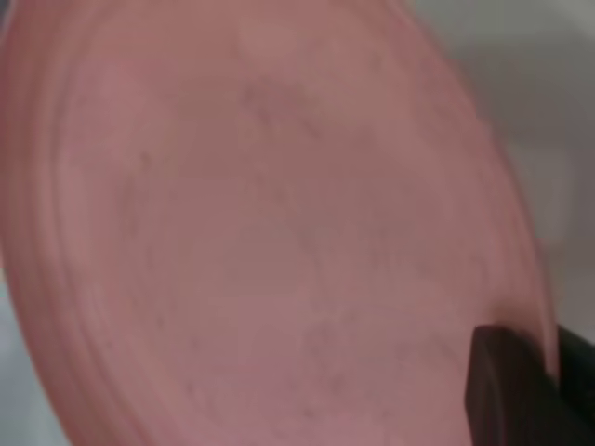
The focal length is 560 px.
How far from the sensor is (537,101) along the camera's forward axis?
6.15 inches

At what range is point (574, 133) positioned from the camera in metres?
0.150

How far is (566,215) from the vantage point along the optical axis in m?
0.153

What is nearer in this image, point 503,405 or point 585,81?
point 503,405

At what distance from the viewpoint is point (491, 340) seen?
115mm

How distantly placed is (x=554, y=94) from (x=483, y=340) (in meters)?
0.077

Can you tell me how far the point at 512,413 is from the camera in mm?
90

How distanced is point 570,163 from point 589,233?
19mm

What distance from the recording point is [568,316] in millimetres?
154

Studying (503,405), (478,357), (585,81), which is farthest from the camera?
(585,81)

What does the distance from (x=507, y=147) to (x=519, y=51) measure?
0.087 ft

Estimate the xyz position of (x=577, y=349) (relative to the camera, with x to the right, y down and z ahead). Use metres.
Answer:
(0.056, 0.024, 0.112)

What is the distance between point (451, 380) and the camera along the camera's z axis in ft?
0.473

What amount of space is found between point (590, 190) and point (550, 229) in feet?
0.048

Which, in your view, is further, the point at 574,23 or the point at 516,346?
the point at 574,23

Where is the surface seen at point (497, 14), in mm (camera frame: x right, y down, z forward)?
(58, -61, 162)

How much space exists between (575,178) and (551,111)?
0.019m

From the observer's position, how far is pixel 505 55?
16.2cm

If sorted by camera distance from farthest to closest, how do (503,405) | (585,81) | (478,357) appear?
(585,81) > (478,357) > (503,405)

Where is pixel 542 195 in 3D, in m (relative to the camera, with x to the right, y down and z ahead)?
(0.069, -0.009, 0.158)

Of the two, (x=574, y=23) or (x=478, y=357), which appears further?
(x=574, y=23)

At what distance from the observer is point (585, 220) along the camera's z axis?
0.491 ft
